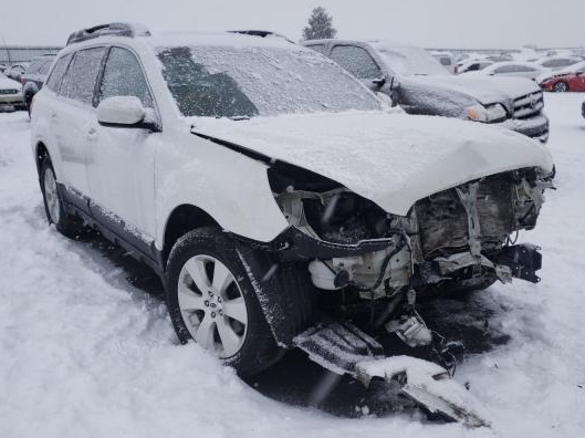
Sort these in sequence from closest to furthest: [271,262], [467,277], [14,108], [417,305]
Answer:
[271,262] → [467,277] → [417,305] → [14,108]

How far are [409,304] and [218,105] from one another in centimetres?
165

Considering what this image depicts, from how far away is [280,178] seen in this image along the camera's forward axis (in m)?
2.49

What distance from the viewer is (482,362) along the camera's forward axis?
117 inches

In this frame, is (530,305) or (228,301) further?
(530,305)

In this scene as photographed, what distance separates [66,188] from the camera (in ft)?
15.2

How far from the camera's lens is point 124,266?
14.8 ft

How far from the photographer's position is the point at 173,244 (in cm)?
311

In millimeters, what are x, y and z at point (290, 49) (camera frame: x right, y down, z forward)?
(-17, -1386, 4126)

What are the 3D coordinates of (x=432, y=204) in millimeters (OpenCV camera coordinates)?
(766, -81, 2728)

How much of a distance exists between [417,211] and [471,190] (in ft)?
1.01

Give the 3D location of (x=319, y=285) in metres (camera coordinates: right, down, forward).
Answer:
(0.13, 0.32, 2.41)

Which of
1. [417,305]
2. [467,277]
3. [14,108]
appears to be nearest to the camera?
[467,277]

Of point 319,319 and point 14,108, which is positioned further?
point 14,108

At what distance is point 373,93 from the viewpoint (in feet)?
13.3

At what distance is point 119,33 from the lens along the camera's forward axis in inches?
154

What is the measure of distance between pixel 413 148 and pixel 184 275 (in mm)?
1472

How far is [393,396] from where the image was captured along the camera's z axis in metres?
2.72

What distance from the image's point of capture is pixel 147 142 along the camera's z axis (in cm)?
311

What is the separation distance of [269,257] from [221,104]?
3.84 ft

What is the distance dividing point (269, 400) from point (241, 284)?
670 millimetres

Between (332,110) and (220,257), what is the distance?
58.5 inches
